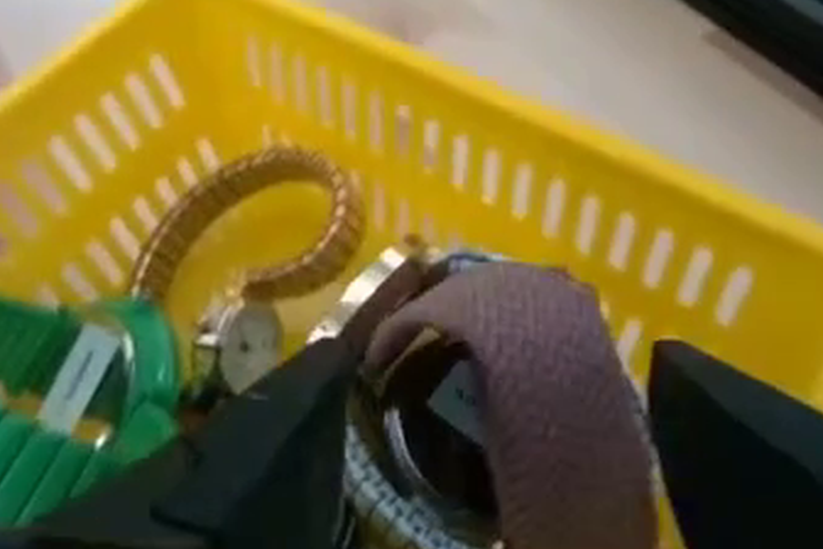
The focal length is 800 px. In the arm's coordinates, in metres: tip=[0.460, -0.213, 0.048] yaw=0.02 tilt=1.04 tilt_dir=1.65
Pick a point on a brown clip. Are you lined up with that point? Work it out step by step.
Brown clip: pixel (552, 435)
Spot straight below the gripper: (501, 373)
Offset right in the picture ≈ 0.006 m
Offset up in the picture ≈ -0.009 m
Picture right, in the arm's axes = (cos(yaw), sin(yaw)) = (cos(0.02), sin(0.02)) = (1.000, 0.020)
Picture up, in the arm's axes = (-sin(yaw), cos(yaw)) = (-0.020, 1.000)
Move = offset right × picture right + offset up × picture up = 0.006 × (1.000, 0.020) + (-0.009) × (-0.020, 1.000) = (0.006, -0.009) m
New position = tip + move = (0.460, -0.213) + (0.006, -0.009) = (0.466, -0.222) m
Length of the move = √(0.006² + (-0.009)²) = 0.011 m
Lined up (within 0.02 m)? 0.011 < 0.02, so yes
